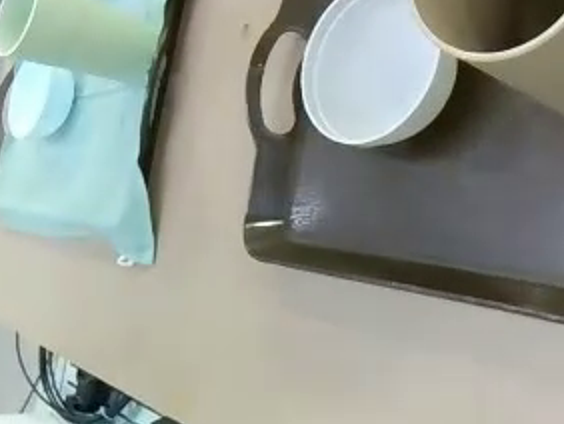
How far is the spot at x=61, y=401 from me, looking through this camera?

0.977 m

From where this photo was taken, how far away is the spot at x=197, y=365?

0.611 m

Which is farther away in this picture, the spot at x=251, y=11 or the spot at x=49, y=145?

The spot at x=49, y=145

what is distance of the spot at x=135, y=205 to the camera

0.687 m

